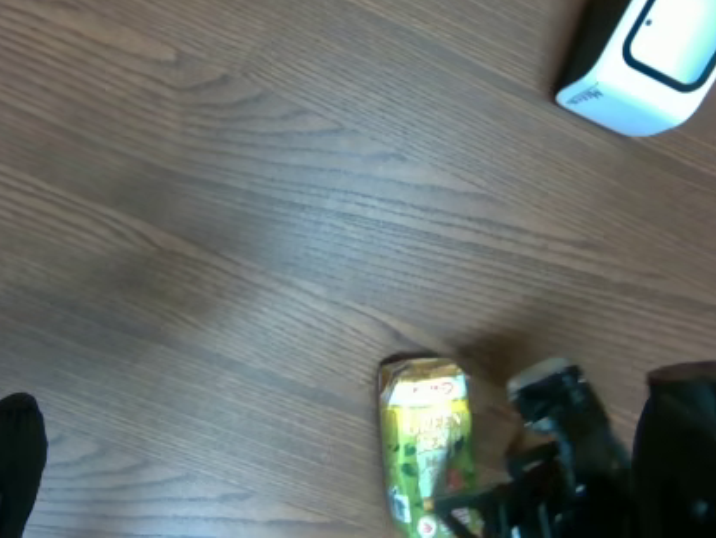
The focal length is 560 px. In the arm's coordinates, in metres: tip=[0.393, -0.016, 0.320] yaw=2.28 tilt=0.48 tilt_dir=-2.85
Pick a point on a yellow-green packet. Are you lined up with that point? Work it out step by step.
Yellow-green packet: pixel (421, 383)
Spot straight below the gripper: (235, 266)
Error right in the picture: about 0.130 m
Error up in the picture: about -0.082 m
Picture right, in the arm's axes = (cos(yaw), sin(yaw)) = (cos(2.28), sin(2.28)) = (-0.651, 0.759)
Picture up, in the arm's axes = (-sin(yaw), cos(yaw)) = (-0.759, -0.651)
Move = error right * picture right + error up * picture up = 0.130 * (-0.651, 0.759) + (-0.082) * (-0.759, -0.651) = (-0.022, 0.152) m
Goal = tip + move = (0.393, -0.016) + (-0.022, 0.152) = (0.371, 0.136) m
Distance to move = sqrt((-0.022)^2 + 0.152^2) = 0.154 m
Lined up (within 0.02 m)? 0.154 >= 0.02, so no
